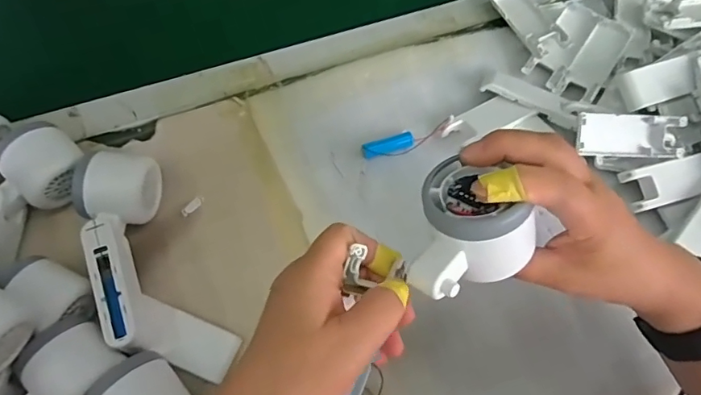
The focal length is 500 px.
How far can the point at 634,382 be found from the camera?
1.355ft

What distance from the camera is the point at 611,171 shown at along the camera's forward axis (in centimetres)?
47.1

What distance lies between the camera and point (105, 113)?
48.1 cm

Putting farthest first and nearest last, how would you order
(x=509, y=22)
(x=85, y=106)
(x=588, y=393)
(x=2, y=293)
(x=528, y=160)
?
(x=509, y=22), (x=85, y=106), (x=588, y=393), (x=2, y=293), (x=528, y=160)

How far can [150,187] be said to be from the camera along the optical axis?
1.383 ft

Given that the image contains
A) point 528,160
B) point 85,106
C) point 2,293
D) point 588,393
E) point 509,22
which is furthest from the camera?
point 509,22

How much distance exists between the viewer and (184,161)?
468 millimetres

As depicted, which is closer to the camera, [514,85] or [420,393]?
[420,393]

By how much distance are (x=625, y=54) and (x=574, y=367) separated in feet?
1.079

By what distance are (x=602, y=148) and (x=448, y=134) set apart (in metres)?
0.141

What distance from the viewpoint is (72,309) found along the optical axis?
0.372 m

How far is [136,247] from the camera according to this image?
1.400 feet

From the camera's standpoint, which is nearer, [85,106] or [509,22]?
[85,106]

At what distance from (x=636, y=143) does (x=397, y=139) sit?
0.227 metres

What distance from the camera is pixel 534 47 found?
0.517m

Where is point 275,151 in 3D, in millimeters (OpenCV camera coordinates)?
(-70, -43, 473)

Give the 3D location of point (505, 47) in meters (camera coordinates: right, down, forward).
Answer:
(0.166, -0.160, 0.535)

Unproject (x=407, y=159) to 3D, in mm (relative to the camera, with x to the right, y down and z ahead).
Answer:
(55, -37, 488)

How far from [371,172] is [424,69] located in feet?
0.420

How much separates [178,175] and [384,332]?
0.291 m

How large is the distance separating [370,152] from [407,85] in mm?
90

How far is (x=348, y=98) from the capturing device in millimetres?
506

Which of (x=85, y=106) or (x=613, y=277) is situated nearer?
(x=613, y=277)
